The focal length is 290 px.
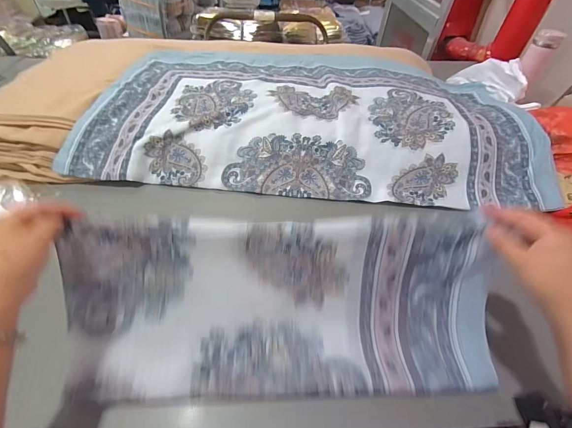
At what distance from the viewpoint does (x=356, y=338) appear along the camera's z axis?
42.1 cm

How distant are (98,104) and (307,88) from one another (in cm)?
51.8

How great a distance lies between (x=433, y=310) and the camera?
0.418 m

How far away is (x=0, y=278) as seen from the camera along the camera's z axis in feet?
0.857

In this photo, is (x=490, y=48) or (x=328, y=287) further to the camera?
(x=490, y=48)

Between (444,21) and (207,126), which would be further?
(444,21)

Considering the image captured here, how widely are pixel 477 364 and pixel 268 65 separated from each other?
878mm

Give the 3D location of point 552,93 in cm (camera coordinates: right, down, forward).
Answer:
(136.9, -61.7, 149.4)

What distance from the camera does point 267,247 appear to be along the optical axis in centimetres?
38.0

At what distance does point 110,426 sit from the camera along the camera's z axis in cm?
35.6

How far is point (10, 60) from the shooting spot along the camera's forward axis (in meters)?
0.969

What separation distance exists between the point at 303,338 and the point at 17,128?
0.728 meters

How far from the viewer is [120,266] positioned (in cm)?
37.3

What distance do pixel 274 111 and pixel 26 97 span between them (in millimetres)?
589

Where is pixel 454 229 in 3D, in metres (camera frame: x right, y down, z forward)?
(0.207, 0.018, 0.360)

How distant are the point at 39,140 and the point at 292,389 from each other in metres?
0.706

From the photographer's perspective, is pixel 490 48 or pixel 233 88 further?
pixel 490 48

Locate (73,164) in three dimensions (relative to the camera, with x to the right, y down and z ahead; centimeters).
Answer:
(-45.2, -10.6, 61.1)

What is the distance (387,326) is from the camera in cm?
42.4

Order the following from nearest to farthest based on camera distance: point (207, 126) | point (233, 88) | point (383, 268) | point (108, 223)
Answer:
point (108, 223)
point (383, 268)
point (207, 126)
point (233, 88)

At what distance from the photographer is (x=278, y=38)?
117.9 cm

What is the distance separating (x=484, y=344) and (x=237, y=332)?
34.7cm

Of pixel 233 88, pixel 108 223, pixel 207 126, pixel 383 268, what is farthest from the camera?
pixel 233 88
